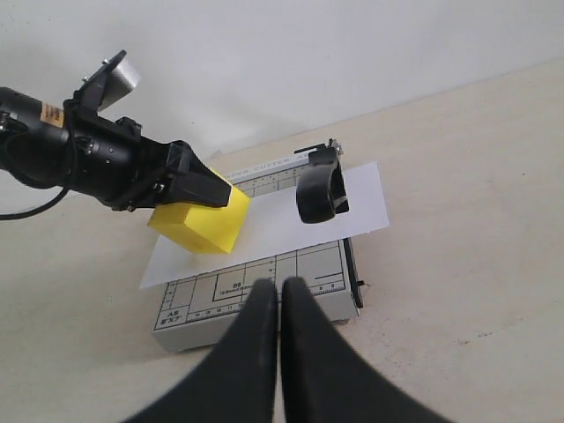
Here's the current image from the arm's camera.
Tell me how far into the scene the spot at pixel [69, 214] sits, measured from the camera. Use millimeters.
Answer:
~704 mm
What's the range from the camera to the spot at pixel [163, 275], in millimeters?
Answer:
~433 mm
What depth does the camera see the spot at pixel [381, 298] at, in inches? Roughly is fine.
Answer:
~15 in
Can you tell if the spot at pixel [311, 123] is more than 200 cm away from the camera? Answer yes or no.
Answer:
no
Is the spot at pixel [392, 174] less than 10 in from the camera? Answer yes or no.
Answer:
no
